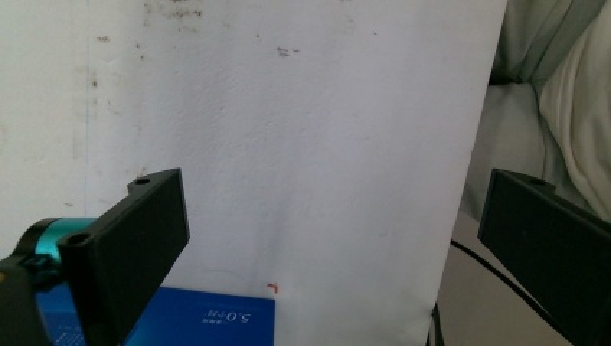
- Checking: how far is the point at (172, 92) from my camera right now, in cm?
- about 22.7 centimeters
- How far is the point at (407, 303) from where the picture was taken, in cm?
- about 27.0 centimeters
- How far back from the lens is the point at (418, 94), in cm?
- about 24.0 centimeters
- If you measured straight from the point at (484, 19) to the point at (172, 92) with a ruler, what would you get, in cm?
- about 24.0 centimeters
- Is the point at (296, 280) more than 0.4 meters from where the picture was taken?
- nope
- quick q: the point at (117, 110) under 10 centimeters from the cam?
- nope
